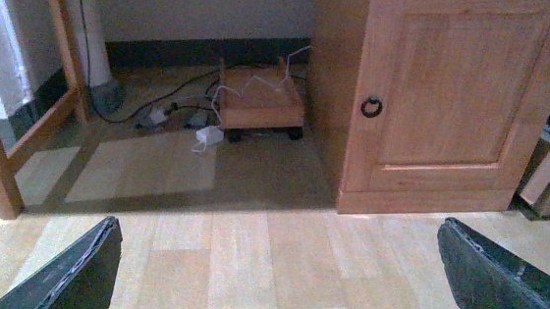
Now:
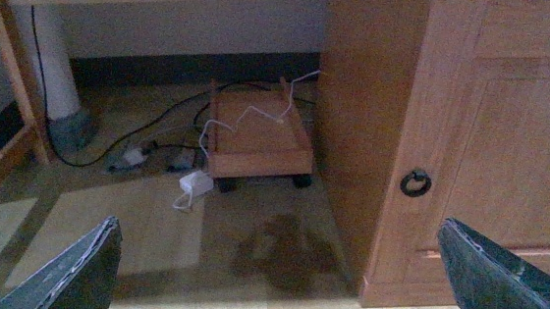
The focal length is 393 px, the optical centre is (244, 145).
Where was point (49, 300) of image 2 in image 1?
on the gripper
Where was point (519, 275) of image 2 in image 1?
on the gripper
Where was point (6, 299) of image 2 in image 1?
on the gripper
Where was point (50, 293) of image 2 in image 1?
on the gripper
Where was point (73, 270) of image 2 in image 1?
on the gripper
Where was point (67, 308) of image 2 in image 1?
on the gripper
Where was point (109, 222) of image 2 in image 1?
on the gripper
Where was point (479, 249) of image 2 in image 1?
on the gripper
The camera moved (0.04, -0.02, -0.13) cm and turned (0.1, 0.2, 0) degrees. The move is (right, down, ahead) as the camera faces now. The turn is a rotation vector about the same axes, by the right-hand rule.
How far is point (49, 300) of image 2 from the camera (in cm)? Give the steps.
Match in image 1: it moves with the camera, so can't triangulate
Depth by eye ≈ 7.0 cm
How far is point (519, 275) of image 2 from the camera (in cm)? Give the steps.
Match in image 1: it moves with the camera, so can't triangulate
Depth by eye ≈ 7.7 cm
